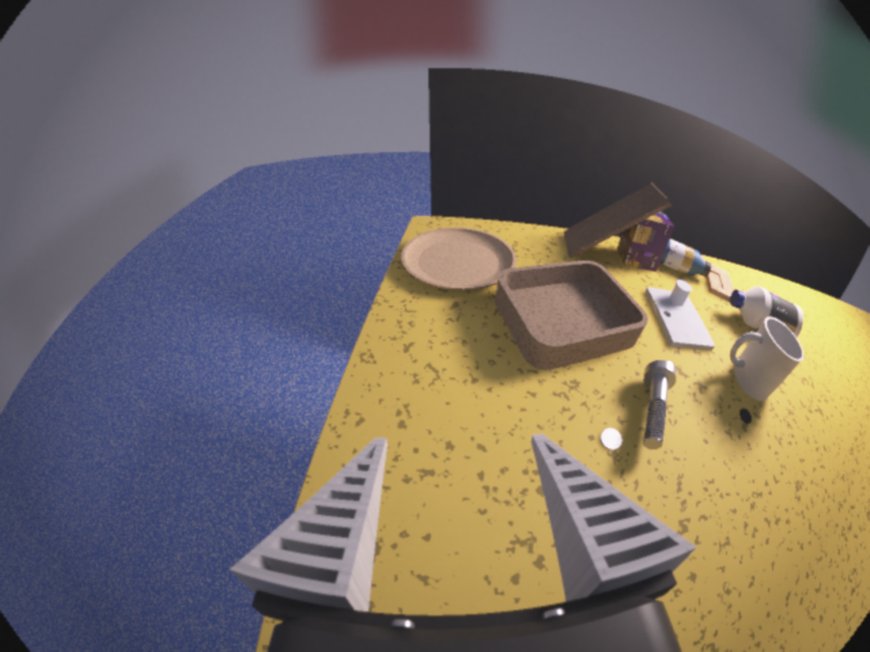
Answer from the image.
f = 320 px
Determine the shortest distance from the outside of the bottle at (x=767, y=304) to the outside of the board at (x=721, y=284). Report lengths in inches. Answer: approximately 0.6 inches
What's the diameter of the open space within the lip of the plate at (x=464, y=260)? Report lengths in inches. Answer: approximately 6.1 inches
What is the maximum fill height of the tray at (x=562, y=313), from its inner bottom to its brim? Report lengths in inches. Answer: approximately 1.2 inches
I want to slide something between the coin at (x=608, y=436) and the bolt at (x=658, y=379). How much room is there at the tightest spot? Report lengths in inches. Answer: approximately 0.8 inches
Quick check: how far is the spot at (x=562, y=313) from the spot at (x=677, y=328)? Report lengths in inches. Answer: approximately 6.8 inches
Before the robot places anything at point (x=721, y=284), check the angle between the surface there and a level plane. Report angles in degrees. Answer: approximately 6°
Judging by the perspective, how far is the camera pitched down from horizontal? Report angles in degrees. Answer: approximately 44°
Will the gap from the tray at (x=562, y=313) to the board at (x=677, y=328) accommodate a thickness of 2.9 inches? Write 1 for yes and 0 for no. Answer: 0
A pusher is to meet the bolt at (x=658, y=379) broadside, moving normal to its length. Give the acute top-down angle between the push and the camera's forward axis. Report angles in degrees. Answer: approximately 59°
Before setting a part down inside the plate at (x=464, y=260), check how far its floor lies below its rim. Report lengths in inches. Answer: approximately 0.5 inches
